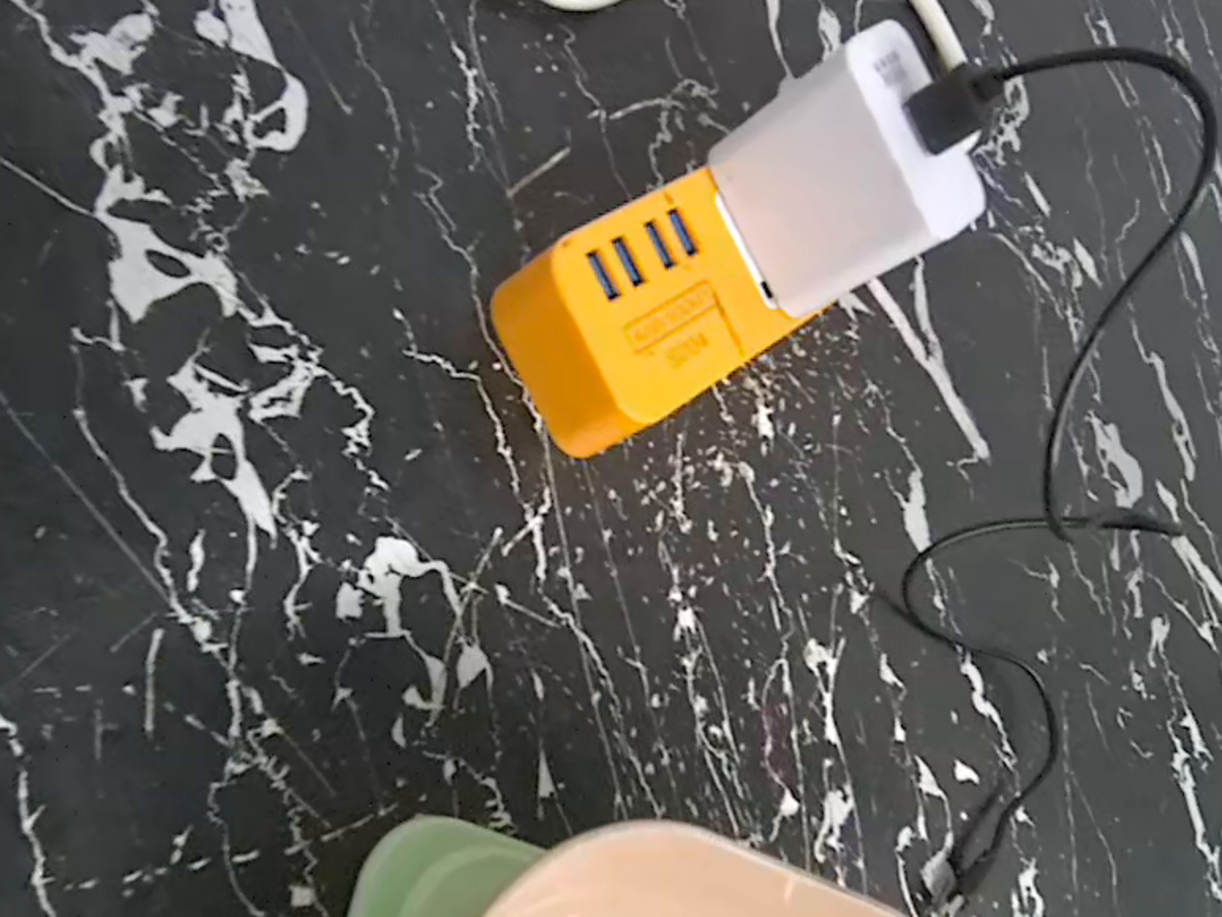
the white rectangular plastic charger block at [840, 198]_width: 5.1 cm.
